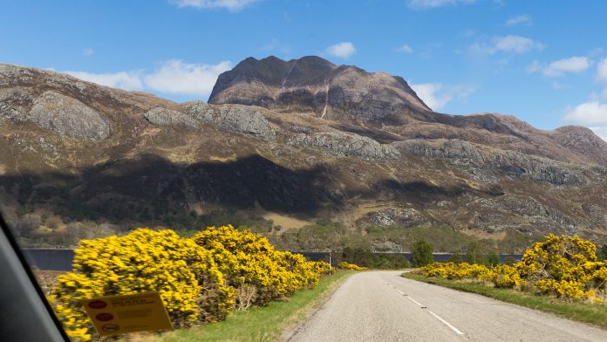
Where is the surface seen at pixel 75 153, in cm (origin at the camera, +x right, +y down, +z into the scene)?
(-343, -27, 732)

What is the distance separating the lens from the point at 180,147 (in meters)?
15.7

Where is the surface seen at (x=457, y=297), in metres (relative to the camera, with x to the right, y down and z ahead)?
(7.73, 6.38, 23.39)

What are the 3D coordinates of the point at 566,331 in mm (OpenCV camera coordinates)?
(6259, 3811, 10959)

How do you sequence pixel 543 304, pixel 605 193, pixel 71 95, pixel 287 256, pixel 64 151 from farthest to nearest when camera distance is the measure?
pixel 605 193
pixel 287 256
pixel 543 304
pixel 71 95
pixel 64 151

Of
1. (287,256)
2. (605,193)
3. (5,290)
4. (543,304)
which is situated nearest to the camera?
(5,290)

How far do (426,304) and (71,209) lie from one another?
662 inches

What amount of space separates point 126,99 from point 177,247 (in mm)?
4657

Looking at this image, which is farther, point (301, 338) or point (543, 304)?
point (543, 304)

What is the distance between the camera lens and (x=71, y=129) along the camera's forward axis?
7.83 metres

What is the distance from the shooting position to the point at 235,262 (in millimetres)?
16079

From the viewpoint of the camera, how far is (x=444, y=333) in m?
10.9

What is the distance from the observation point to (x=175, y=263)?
920cm

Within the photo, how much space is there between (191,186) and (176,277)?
8.26 meters

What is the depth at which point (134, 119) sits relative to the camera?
12.2 meters

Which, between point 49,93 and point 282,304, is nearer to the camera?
point 49,93

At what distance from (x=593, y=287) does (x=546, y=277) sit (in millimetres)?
2900

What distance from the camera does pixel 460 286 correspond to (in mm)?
32954

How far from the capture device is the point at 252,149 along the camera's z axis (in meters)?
77.9

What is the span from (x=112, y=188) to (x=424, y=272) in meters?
63.0

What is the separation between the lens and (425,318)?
13.9 m

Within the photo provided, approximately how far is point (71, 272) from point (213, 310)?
7012 mm

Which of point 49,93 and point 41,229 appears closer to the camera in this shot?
point 41,229
